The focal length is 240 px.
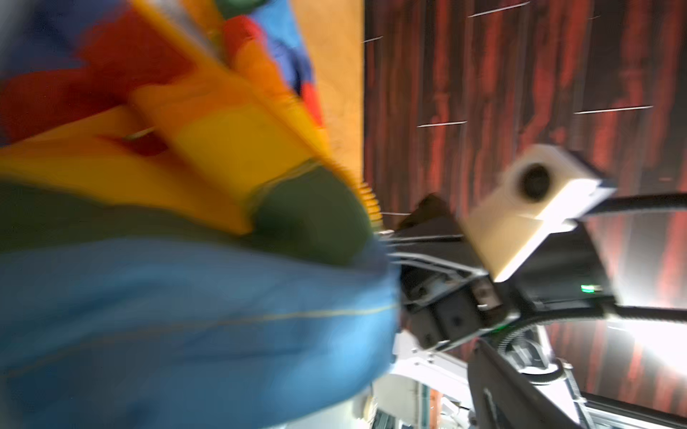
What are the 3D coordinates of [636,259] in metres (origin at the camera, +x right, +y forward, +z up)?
(0.614, 0.520, -0.081)

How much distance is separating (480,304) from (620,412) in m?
0.77

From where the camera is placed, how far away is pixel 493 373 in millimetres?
79

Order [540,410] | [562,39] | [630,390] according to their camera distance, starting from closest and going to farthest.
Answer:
[540,410] < [562,39] < [630,390]

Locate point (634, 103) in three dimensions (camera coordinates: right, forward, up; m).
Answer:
(0.570, 0.487, 0.221)

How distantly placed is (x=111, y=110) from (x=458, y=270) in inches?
9.60

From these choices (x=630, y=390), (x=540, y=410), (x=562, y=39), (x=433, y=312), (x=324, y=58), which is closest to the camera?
(x=540, y=410)

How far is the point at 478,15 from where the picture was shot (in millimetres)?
564

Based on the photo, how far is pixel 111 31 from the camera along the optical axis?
0.491 ft

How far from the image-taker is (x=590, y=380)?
592 millimetres

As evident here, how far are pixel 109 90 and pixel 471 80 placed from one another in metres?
0.66

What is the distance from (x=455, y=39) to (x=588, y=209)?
2.036 ft

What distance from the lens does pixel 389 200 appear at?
2.323 ft

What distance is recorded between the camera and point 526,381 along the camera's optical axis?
69mm

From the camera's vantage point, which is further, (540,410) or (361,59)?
(361,59)

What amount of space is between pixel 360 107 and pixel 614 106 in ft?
1.78

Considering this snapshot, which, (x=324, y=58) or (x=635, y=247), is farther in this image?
(x=635, y=247)

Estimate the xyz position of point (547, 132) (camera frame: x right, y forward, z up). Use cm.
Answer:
(43.9, 54.6, 18.4)

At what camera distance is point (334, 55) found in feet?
1.60

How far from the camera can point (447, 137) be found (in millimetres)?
625

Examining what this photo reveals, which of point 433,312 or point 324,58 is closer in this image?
point 433,312

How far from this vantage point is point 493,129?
0.58 metres

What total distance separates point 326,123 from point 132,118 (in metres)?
0.35
